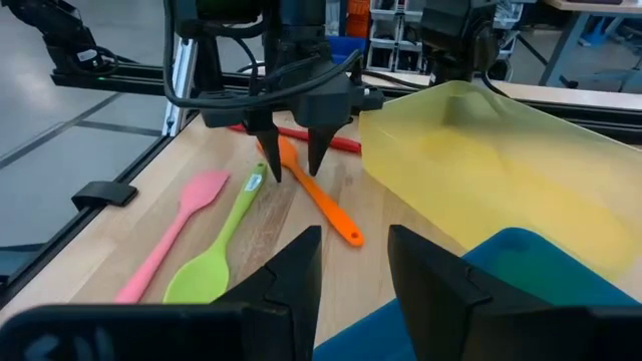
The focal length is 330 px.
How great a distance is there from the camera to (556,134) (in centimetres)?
36.0

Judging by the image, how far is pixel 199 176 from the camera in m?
0.364

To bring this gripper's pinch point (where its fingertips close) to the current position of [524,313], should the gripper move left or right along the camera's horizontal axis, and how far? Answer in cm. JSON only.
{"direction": "right", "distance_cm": 1.7}

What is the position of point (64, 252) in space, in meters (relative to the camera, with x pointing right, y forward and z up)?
(-0.229, 0.285, -0.062)

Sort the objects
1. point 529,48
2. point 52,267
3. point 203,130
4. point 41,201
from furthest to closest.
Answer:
point 529,48, point 41,201, point 203,130, point 52,267

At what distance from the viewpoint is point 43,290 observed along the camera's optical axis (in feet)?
0.840

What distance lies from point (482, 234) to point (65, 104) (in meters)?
2.935

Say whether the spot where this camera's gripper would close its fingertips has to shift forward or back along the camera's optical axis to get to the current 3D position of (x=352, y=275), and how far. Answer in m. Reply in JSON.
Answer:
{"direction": "forward", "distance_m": 0.165}

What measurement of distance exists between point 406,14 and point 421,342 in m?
2.083

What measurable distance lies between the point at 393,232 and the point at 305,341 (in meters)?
0.043

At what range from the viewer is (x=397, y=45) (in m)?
1.860

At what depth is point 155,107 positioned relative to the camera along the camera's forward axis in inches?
91.78

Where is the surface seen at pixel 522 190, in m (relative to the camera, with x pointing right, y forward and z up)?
(0.225, 0.363, -0.009)

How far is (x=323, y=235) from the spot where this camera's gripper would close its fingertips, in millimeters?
201

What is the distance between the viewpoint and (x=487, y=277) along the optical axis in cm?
6.8

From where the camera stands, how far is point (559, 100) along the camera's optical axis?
1.741 ft

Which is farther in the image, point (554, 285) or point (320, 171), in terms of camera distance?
point (320, 171)

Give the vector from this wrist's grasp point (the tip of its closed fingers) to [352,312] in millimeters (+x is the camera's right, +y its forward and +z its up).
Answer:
(12, 139, -82)

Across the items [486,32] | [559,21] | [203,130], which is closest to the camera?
[486,32]

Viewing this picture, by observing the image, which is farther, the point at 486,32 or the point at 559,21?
the point at 559,21

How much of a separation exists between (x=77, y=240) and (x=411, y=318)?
1.069 ft

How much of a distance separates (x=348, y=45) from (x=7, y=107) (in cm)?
240.8

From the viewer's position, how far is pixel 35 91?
97.67 inches

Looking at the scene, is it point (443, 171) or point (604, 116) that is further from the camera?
point (604, 116)

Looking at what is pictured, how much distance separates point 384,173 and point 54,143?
92.08 inches

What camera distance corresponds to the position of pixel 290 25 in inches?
10.45

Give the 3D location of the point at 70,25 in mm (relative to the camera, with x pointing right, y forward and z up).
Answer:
(-365, 464, 226)
